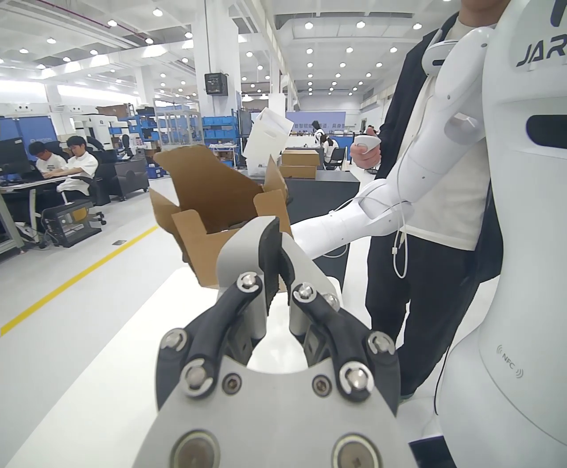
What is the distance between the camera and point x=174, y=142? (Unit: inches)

Around 209.0 in.

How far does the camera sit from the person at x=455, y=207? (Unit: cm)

Estimated at 51.2 cm.

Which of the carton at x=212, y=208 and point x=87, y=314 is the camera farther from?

Point x=87, y=314 is more distant.

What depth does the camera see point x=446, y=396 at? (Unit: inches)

Looks like 12.1 in.

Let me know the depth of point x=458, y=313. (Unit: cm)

Roughly 65.1 cm from the viewpoint.

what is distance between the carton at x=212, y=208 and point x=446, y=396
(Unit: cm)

~44.4 cm

